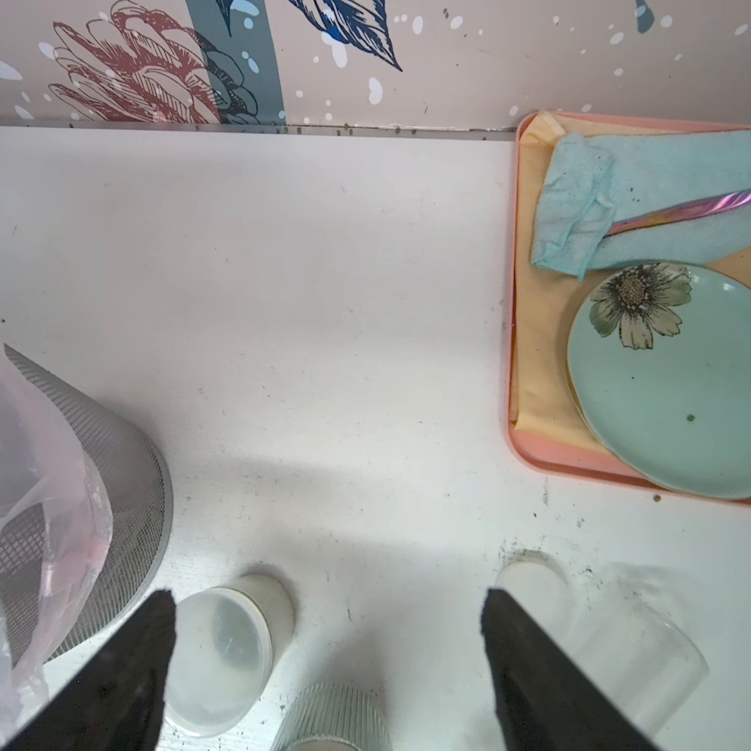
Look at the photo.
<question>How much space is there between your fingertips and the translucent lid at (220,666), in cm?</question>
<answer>around 17.1 centimetres</answer>
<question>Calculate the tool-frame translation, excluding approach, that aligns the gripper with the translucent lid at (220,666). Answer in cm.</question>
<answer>left 5.7 centimetres; down 14.4 centimetres</answer>
